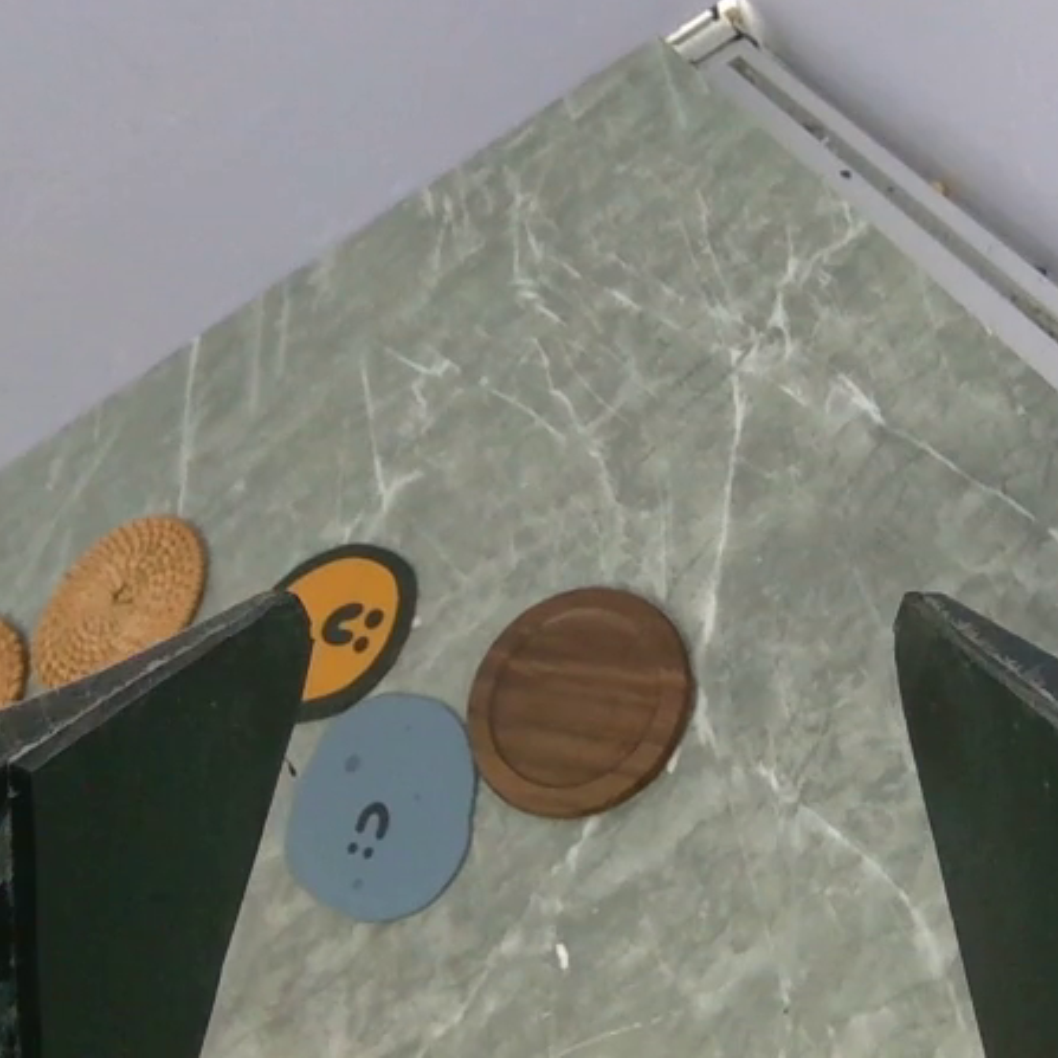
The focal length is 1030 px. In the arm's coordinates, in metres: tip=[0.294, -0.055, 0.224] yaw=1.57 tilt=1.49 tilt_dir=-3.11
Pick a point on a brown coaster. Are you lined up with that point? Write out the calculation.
Brown coaster: at (583, 697)
Going straight down, the gripper lands at: (874, 924)
Error right in the image ≈ -0.096 m
Error up in the image ≈ 0.086 m
Image right, in the arm's axes = (cos(yaw), sin(yaw)) = (cos(1.57), sin(1.57)) = (0.001, 1.000)
Image up, in the arm's axes = (-sin(yaw), cos(yaw)) = (-1.000, 0.001)
Move = error right × image right + error up × image up = -0.096 × (0.001, 1.000) + 0.086 × (-1.000, 0.001) = (-0.086, -0.096) m
Goal = tip + move = (0.294, -0.055) + (-0.086, -0.096) = (0.208, -0.151) m
Length of the move = √((-0.086)² + (-0.096)²) = 0.129 m
Lined up (within 0.02 m)? 0.129 ≥ 0.02, so no
